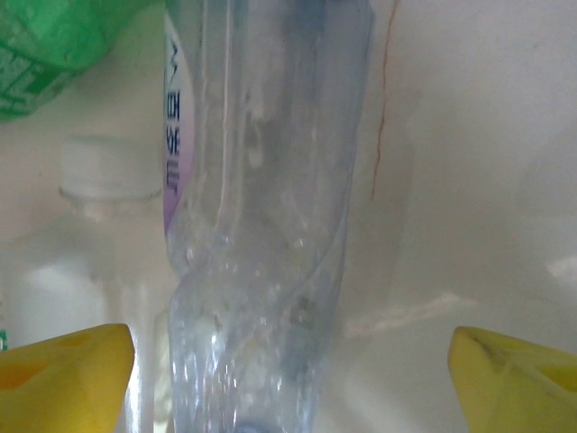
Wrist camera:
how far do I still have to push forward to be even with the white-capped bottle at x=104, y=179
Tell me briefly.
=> 81 mm forward.
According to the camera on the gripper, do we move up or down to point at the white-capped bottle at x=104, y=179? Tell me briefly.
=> The answer is up.
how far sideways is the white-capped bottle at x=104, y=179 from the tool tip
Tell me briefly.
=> Around 85 mm to the left.
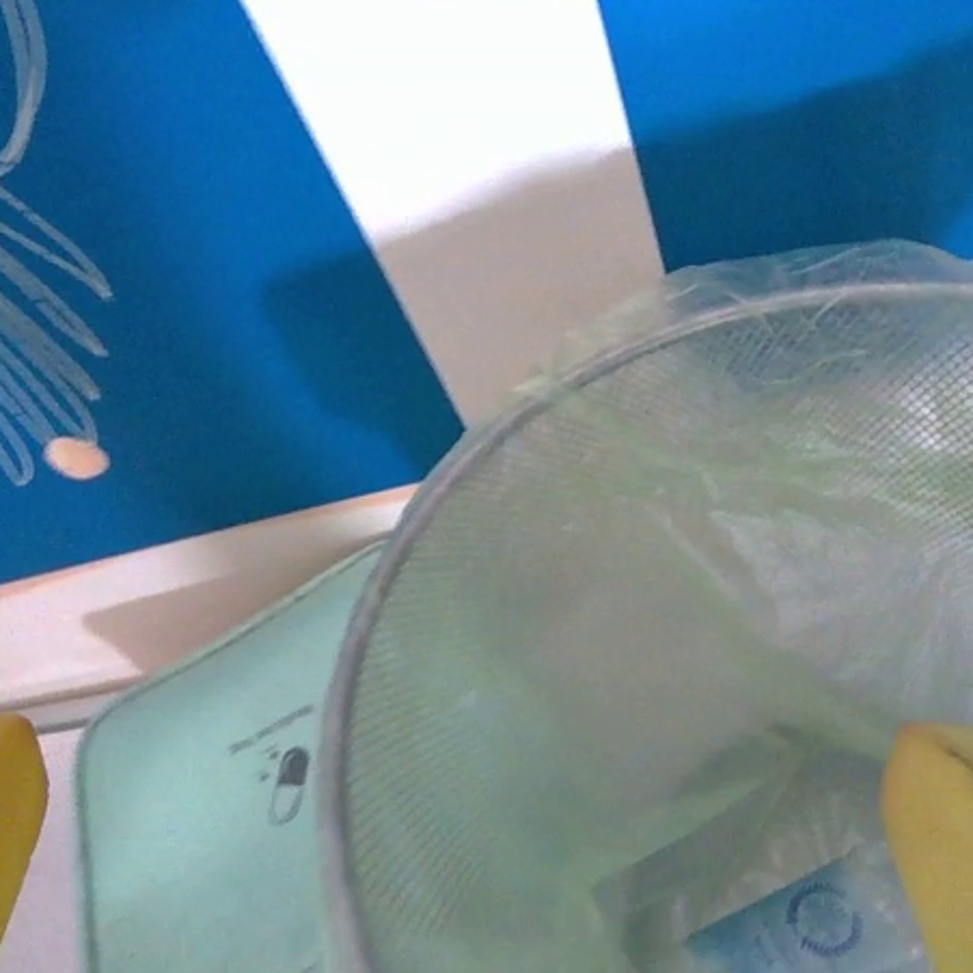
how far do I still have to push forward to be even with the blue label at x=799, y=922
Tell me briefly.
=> 157 mm forward.
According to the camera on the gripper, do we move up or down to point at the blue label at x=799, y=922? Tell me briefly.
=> The answer is down.
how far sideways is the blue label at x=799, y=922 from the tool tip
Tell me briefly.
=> Around 142 mm to the right.
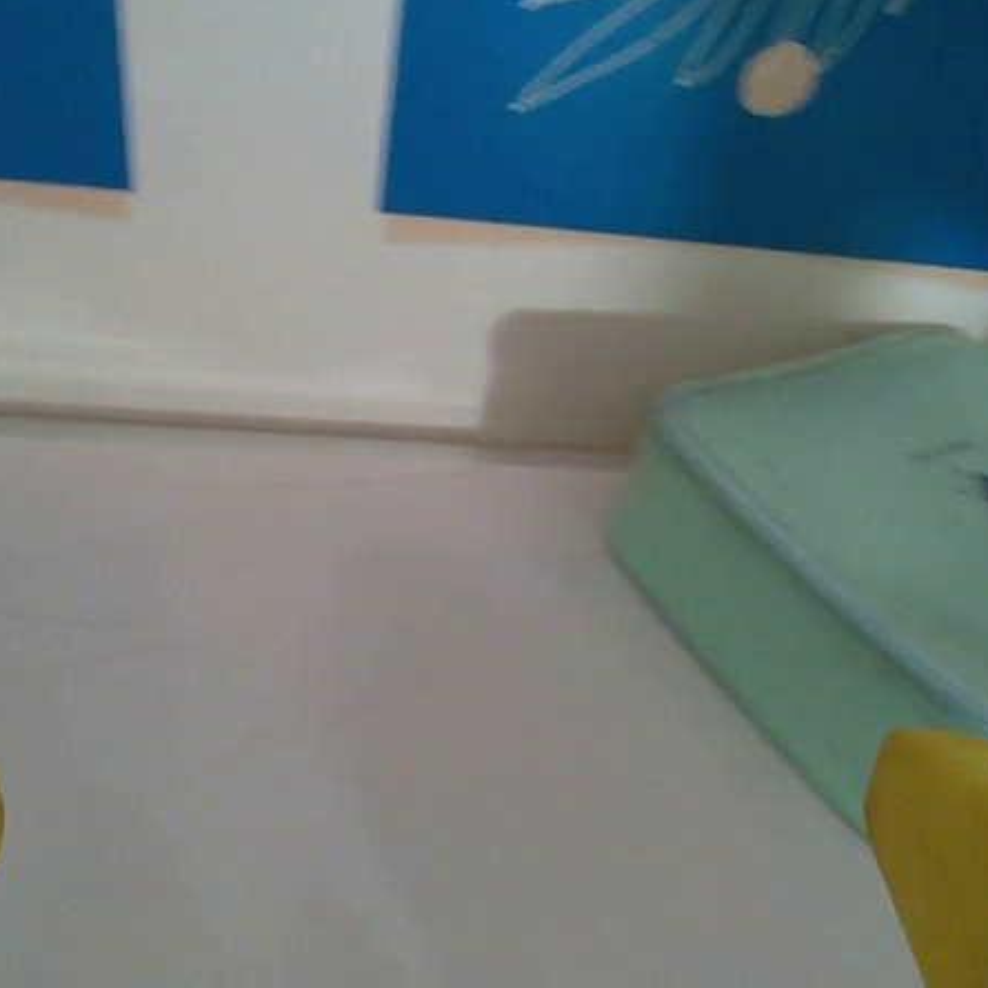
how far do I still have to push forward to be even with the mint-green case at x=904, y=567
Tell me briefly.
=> 226 mm forward.
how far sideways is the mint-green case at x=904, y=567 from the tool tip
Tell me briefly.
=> Around 193 mm to the right.
